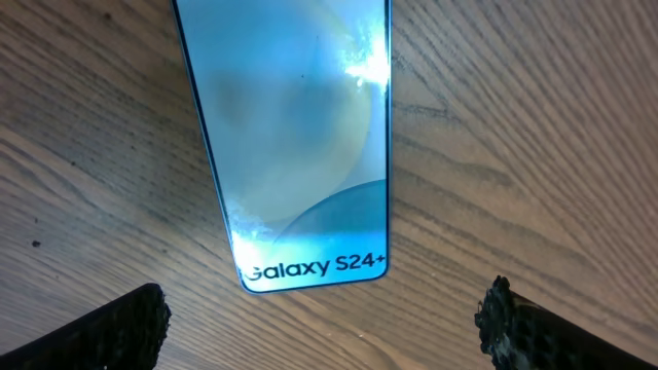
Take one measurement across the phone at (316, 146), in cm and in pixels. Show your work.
Real span: about 7.5 cm
Opposite edges: (206, 146), (389, 146)
Span in the image = 389 - 206 = 183 px
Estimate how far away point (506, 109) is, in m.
0.150
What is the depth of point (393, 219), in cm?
16.9
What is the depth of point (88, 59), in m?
0.124
